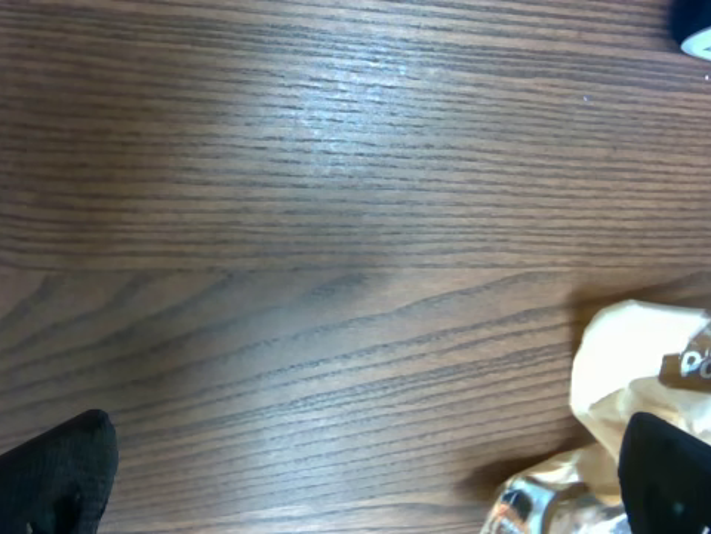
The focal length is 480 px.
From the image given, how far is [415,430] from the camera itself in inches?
9.19

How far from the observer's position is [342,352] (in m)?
0.212

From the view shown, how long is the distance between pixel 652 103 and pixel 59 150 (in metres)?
0.235

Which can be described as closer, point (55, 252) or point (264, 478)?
point (55, 252)

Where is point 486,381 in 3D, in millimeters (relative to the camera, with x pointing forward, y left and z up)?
(233, -64, -56)

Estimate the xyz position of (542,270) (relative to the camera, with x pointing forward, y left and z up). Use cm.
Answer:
(22.0, -8.6, -0.2)

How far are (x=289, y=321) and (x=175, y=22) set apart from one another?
0.117 m

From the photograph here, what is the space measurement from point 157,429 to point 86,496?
131mm

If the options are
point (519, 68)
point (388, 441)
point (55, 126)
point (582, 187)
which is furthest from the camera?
point (388, 441)

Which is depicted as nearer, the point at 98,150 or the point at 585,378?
the point at 98,150

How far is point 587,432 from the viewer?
0.257 metres

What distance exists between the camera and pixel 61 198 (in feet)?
0.559

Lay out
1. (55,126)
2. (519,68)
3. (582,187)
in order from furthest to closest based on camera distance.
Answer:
(582,187) → (519,68) → (55,126)

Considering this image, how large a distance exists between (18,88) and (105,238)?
0.055 meters

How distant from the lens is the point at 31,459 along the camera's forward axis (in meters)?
0.070

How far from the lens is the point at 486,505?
0.850 ft

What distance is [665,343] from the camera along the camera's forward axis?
0.724 ft

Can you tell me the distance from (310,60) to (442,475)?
205 millimetres

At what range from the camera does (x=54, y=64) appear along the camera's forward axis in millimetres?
158

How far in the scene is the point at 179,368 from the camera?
19.9 cm

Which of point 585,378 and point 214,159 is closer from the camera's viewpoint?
point 214,159

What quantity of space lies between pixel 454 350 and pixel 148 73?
0.549ft

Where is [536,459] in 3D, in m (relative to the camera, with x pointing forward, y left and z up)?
(0.256, -0.098, -0.103)
